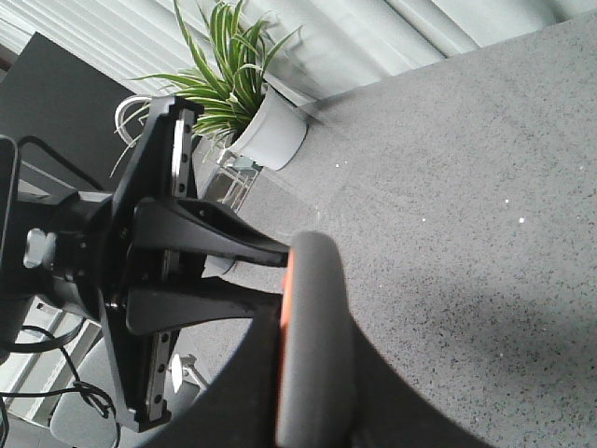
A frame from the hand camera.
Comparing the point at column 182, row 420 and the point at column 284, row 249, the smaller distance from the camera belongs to the point at column 182, row 420.
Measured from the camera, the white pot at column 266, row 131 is 0.991 m away.
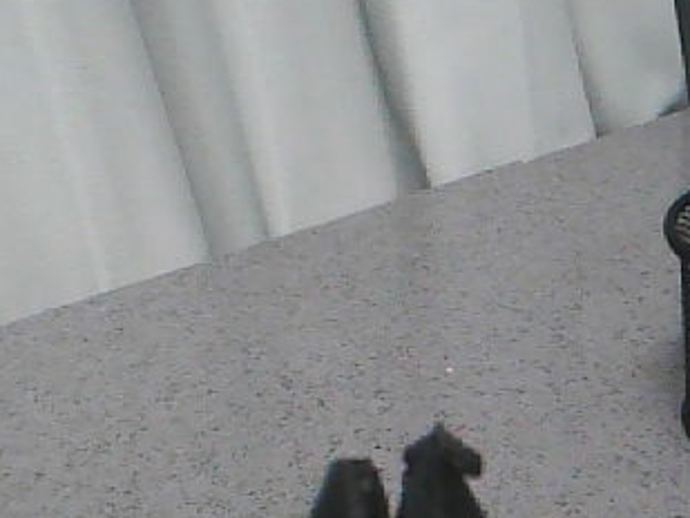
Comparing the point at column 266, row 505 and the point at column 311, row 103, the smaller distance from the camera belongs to the point at column 266, row 505.
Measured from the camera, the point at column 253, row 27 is 0.633 m away.
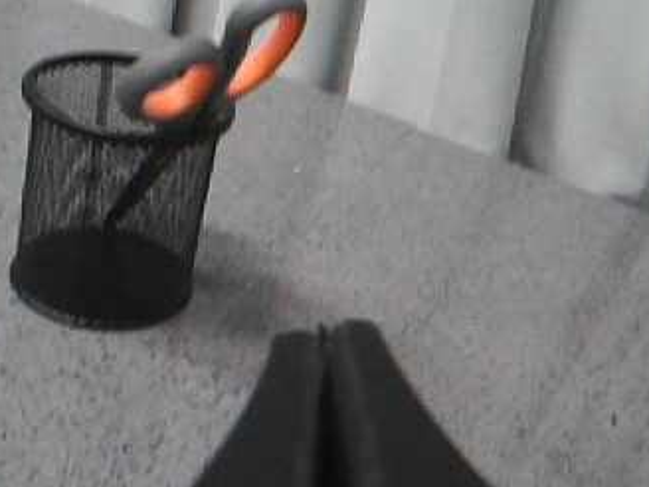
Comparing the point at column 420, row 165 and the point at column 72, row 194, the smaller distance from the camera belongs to the point at column 72, row 194.
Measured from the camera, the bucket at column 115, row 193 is 0.391 m away.
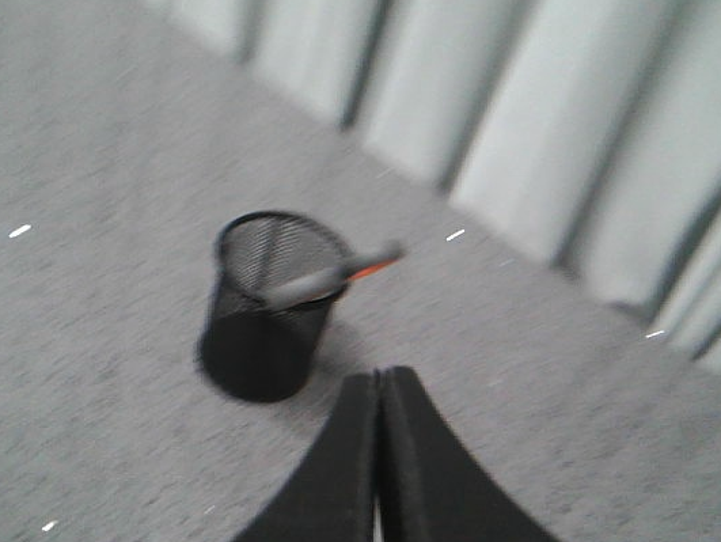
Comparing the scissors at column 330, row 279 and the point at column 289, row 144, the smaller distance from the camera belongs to the scissors at column 330, row 279.
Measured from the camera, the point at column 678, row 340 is 0.643 m away.
